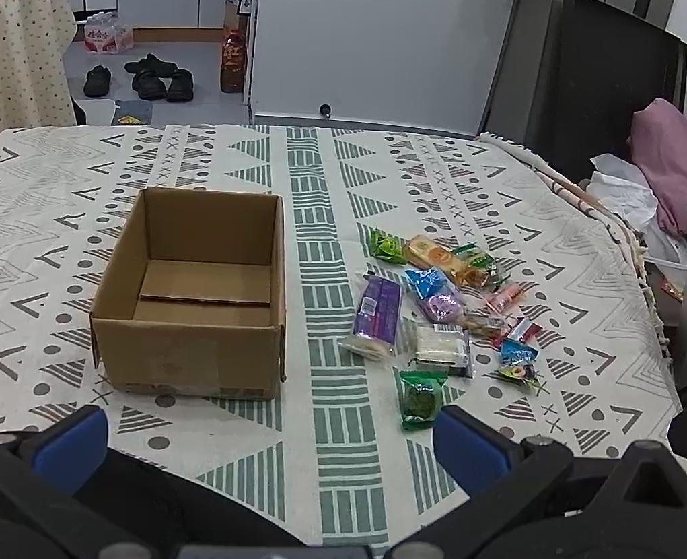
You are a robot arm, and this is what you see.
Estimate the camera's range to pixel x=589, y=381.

19.6 inches

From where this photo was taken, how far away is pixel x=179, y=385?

15.4 inches

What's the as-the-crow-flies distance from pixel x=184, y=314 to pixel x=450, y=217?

15.9 inches

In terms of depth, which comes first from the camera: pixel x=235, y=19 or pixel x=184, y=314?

pixel x=184, y=314

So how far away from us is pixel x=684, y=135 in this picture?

31.6 inches

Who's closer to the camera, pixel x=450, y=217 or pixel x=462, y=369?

pixel x=462, y=369

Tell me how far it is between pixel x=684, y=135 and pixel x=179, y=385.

39.2 inches

